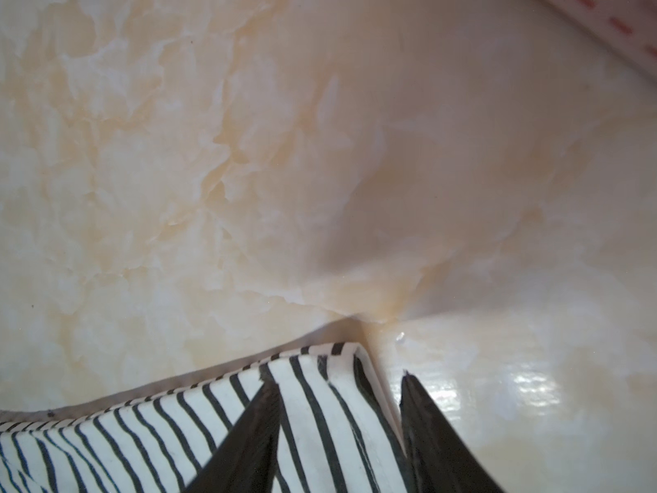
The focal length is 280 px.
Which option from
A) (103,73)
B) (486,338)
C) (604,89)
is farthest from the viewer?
(103,73)

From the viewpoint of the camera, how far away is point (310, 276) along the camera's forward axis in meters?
0.126

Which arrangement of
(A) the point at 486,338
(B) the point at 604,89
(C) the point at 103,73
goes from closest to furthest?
(B) the point at 604,89, (A) the point at 486,338, (C) the point at 103,73

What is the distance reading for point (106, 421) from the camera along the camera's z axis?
0.630ft

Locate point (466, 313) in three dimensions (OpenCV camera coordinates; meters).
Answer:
(0.055, 0.025, 0.109)

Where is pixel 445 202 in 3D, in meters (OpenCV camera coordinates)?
(0.045, -0.016, 0.103)

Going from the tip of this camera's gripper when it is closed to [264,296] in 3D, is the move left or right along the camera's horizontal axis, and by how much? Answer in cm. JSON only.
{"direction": "left", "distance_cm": 3.4}

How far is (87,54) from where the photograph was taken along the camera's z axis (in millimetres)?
139

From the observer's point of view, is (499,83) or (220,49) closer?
(499,83)

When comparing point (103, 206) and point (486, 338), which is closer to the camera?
point (486, 338)

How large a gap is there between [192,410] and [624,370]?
202mm

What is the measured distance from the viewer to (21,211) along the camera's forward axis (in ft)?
0.582

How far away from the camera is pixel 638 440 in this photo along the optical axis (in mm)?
100

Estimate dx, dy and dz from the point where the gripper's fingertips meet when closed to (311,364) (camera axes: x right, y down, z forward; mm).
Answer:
(-11, 4, 34)

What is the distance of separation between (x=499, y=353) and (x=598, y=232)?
54 millimetres

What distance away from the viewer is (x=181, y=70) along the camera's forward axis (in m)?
0.125

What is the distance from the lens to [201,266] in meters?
0.144

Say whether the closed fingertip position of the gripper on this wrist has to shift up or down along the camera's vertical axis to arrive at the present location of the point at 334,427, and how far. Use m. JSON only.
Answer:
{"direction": "down", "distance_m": 0.036}

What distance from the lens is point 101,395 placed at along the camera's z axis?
189mm

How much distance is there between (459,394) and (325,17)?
0.151 metres

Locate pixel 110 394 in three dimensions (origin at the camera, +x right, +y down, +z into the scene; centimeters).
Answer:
(-13.9, 8.8, 18.6)

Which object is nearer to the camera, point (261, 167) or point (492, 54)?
point (492, 54)

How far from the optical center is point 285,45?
0.357ft

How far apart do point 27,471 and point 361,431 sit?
0.936 ft

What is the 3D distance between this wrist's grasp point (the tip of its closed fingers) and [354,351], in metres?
0.028

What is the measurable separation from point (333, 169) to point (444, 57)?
0.178ft

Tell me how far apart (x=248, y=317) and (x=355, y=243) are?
66mm
